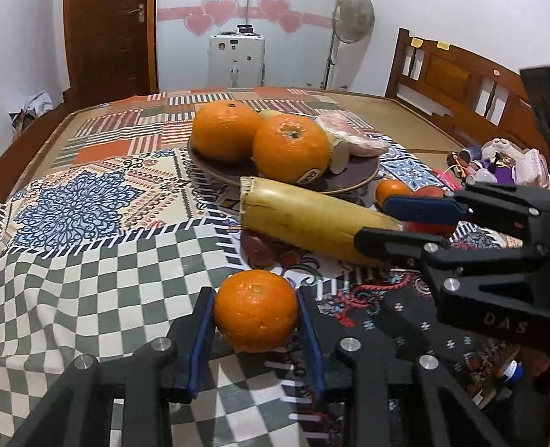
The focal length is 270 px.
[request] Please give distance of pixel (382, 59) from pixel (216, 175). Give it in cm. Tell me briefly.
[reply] roughly 192 centimetres
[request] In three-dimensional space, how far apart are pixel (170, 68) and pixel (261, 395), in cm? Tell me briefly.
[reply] Roughly 216 centimetres in a straight line.
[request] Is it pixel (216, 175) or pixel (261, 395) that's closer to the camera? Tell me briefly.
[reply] The nearer one is pixel (261, 395).
